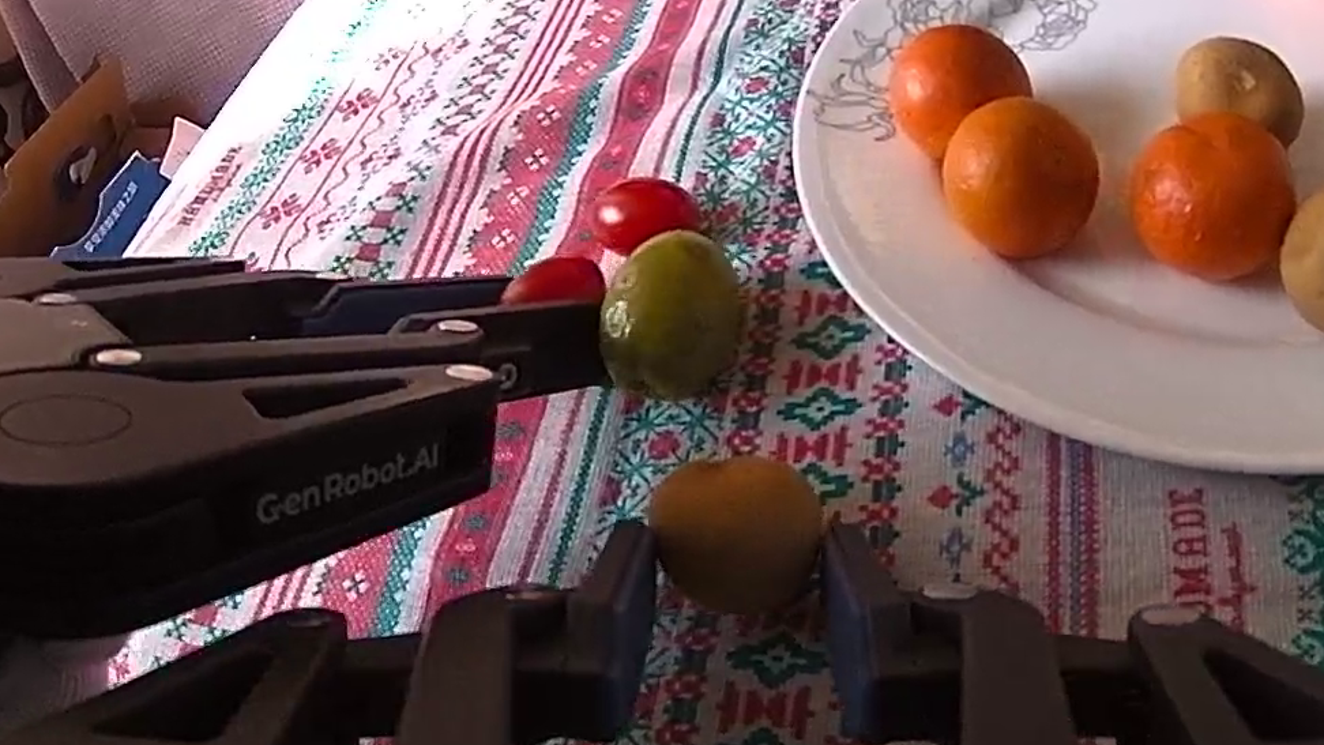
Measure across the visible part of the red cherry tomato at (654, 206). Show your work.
Physical span ≈ 2.4 cm
Edges: (593, 229), (689, 193)
Apparent span = √((689 - 593)² + (229 - 193)²) = 103 px
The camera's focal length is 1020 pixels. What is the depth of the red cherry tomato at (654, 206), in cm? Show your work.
Distance from the camera = focal length · physical span / apparent span = 1020 · 2.4 / 103 = 23.8 cm
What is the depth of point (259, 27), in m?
0.571
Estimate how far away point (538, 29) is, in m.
0.337
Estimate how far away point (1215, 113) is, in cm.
17.5
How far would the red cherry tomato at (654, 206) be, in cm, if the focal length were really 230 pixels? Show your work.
Distance from the camera = focal length · physical span / apparent span = 230 · 2.4 / 103 = 5.4 cm
